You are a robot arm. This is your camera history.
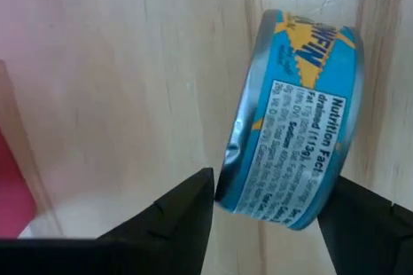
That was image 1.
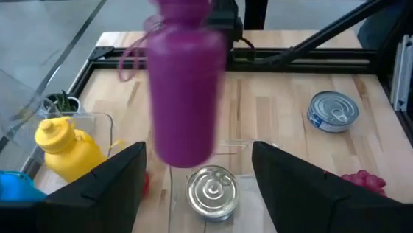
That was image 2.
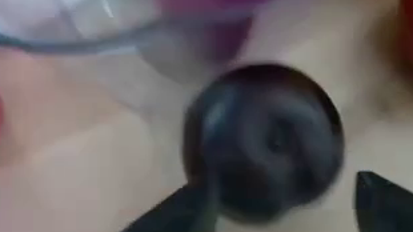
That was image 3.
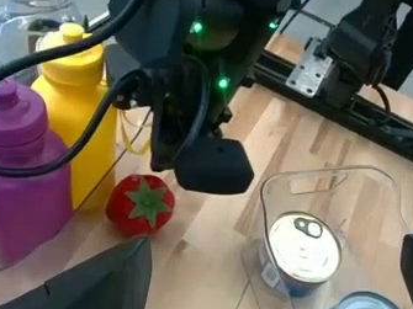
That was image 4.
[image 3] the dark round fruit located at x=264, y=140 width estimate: 2.1 in.
